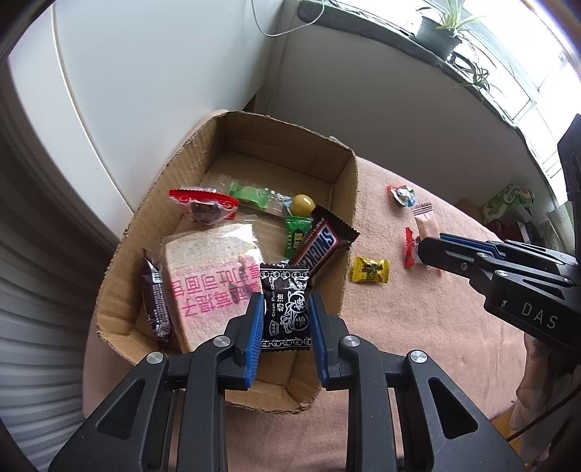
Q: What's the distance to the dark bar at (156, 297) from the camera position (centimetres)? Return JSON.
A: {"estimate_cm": 14.9}
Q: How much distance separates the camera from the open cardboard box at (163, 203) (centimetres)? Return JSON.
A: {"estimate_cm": 18.1}
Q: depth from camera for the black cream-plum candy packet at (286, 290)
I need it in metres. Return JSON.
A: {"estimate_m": 0.120}
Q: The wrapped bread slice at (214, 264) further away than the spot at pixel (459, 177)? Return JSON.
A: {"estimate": false}
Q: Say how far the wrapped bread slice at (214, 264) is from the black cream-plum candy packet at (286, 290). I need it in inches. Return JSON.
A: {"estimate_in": 3.0}
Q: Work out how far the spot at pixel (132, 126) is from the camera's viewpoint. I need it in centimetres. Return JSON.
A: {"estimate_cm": 16.3}
